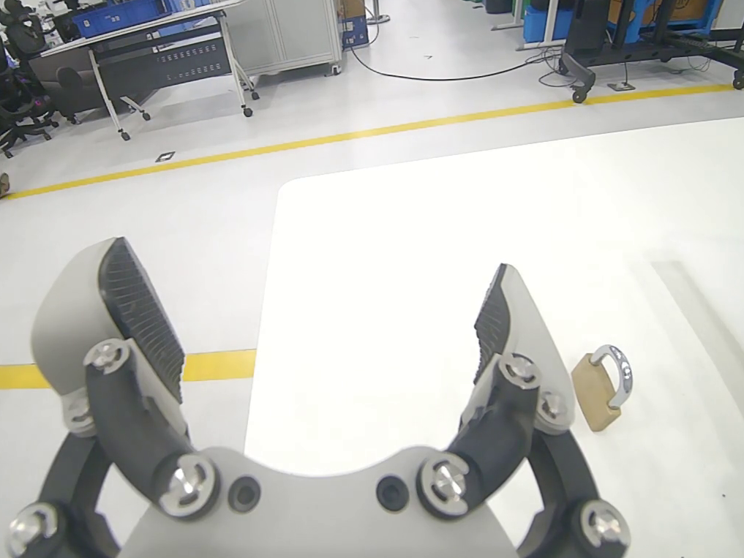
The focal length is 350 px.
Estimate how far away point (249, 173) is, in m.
2.016
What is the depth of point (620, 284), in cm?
31.4
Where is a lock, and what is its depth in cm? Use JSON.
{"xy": [600, 401], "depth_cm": 23.2}
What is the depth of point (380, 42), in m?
3.418
